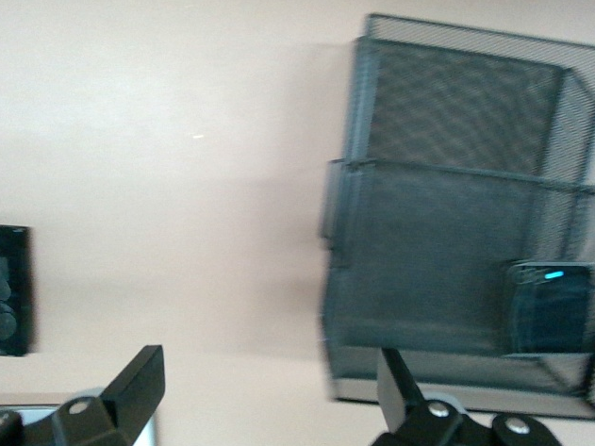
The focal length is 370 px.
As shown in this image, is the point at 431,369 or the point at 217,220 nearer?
the point at 431,369

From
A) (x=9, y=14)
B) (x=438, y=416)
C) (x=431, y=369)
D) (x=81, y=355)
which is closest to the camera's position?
(x=438, y=416)

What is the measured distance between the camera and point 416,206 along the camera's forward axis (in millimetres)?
425

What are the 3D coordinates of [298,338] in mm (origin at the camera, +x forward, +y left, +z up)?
(453, -1, -143)

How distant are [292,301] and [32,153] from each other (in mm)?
343

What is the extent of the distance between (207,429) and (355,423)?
0.19 metres

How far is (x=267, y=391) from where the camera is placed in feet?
1.52

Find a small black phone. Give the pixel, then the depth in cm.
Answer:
(550, 319), 30.9 cm

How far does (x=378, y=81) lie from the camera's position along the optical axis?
405 mm

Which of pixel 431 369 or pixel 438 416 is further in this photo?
pixel 431 369

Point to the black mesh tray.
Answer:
(448, 232)

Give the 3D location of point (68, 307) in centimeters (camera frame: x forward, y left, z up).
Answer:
(43.8, 27.8, -10.3)

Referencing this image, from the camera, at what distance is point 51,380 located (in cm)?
45.2

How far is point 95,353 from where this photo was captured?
17.66 inches

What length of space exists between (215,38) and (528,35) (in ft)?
1.14

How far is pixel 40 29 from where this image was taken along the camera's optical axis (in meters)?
0.39

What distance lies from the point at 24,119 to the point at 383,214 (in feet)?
1.37

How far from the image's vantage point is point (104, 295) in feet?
1.43

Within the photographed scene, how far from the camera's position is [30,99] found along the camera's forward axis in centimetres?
39.9
